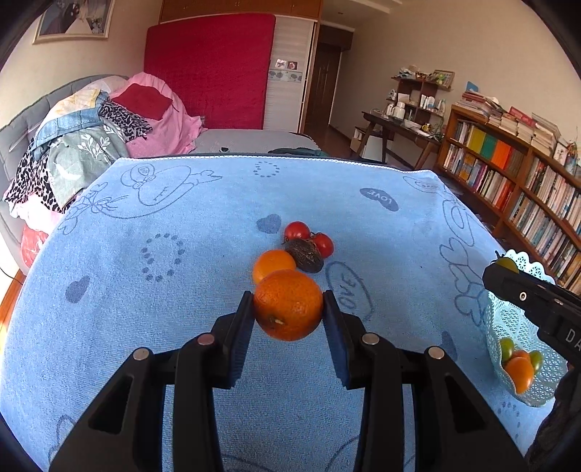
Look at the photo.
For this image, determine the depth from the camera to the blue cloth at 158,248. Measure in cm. The blue cloth at 158,248 sits about 21.0 cm away.
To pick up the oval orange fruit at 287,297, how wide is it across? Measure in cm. I'd say 3.4 cm.
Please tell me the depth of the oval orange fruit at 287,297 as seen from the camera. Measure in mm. It's 105 mm away.
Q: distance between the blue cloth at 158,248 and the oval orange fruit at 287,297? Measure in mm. Straight line: 175 mm.
